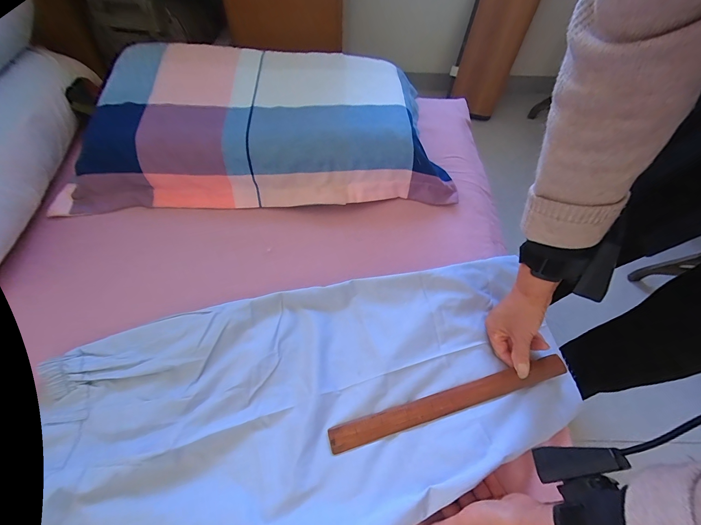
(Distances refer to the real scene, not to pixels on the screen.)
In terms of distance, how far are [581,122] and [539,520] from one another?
35.3 cm

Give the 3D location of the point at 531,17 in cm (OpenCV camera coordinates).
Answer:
(75.6, -102.8, 125.2)

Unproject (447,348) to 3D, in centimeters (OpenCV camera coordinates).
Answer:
(13.5, 11.9, 41.6)

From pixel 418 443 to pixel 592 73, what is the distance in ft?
1.321

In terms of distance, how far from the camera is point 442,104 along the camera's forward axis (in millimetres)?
823

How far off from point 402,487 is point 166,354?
0.333 meters

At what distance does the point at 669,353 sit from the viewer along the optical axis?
1.542 feet

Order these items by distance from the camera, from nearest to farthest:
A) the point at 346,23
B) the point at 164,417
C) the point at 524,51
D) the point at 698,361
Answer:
the point at 164,417, the point at 698,361, the point at 346,23, the point at 524,51

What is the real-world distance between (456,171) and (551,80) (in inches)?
51.58

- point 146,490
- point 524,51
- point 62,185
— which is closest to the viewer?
point 146,490

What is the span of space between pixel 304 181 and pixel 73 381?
42.6cm

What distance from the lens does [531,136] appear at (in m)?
1.495

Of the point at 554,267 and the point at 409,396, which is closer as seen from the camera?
the point at 554,267

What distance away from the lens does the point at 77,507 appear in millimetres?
312

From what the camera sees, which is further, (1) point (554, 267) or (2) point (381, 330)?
(2) point (381, 330)

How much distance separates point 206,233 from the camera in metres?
0.531

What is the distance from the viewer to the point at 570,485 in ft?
0.881

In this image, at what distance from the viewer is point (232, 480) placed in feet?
1.093

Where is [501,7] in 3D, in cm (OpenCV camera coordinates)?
(60.9, -102.8, 120.3)

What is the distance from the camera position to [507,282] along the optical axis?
18.76 inches

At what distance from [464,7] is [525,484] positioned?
5.777ft

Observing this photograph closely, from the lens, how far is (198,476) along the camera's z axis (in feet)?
1.099

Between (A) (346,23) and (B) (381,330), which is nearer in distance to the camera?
(B) (381,330)
